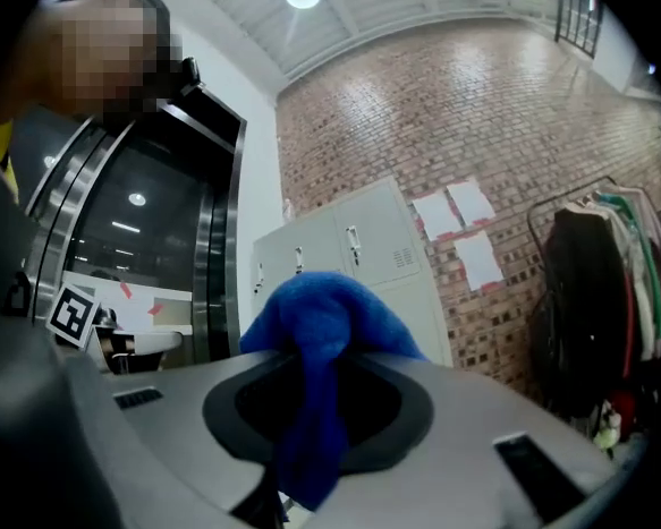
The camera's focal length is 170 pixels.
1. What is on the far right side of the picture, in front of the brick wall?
A rack of hanging clothes
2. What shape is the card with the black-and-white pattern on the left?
Square
3. Which object lies further away from the lens, pixel (x=239, y=168) or pixel (x=382, y=184)? Answer in a sentence.
In this photo, of pixel (x=239, y=168) and pixel (x=382, y=184), the more distant one is pixel (x=239, y=168).
4. quick check: pixel (x=284, y=275) or the cloth located at (x=325, y=324) closer to cam? Answer in a sentence.
The nearer to the camera, of pixel (x=284, y=275) and the cloth located at (x=325, y=324), is the cloth located at (x=325, y=324).
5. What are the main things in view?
Blue cloth, grey cabinet, clothes rack, papers, brick wall, phone-like dark object, black-and-white marker
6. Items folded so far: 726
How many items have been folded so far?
726 items
7. Please report the distance between the lens and the lockers located at (x=342, y=252). Answer in a sentence.
Along the camera's viewing axis, the lockers located at (x=342, y=252) are 74.0 centimeters out.
8. From this vantage point, how far off is pixel (x=160, y=269)? Tell me briefly.
The camera is separated from pixel (x=160, y=269) by 68.0 centimeters.
